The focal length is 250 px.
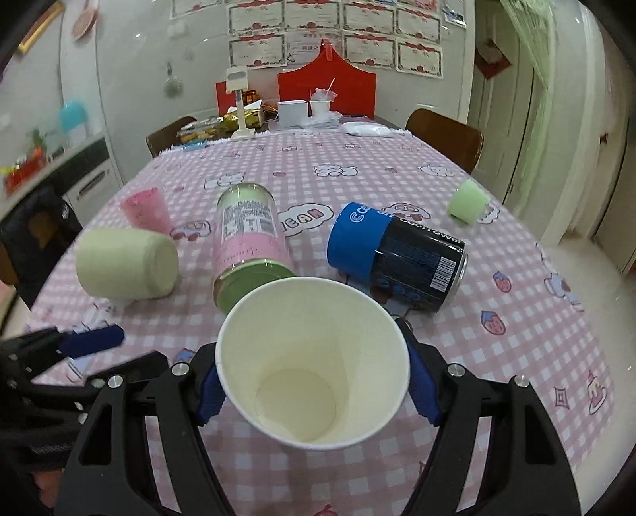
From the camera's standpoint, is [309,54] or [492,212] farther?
[309,54]

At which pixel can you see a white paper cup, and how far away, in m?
[314,365], 0.132 m

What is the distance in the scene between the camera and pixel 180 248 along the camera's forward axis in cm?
27.5

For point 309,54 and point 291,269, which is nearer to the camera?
point 291,269

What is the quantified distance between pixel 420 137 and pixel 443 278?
85.4 centimetres

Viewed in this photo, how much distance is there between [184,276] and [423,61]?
1425 millimetres

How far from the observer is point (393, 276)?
18.4 centimetres

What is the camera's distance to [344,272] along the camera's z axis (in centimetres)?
21.9

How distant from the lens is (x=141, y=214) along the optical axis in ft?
0.81

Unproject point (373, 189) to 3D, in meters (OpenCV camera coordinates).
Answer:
(0.090, -0.111, 0.377)

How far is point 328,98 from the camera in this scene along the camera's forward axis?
719 millimetres

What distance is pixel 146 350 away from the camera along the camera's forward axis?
0.17 meters

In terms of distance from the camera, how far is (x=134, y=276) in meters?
0.17

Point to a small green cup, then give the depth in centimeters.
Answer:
(467,206), 28.0 centimeters

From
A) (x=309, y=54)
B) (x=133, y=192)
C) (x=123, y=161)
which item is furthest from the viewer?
(x=123, y=161)

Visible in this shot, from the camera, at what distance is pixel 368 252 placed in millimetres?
190

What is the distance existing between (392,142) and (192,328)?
0.63 metres

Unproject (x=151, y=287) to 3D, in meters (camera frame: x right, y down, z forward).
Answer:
(-0.150, 0.026, 0.183)

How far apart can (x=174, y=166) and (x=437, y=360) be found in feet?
2.16
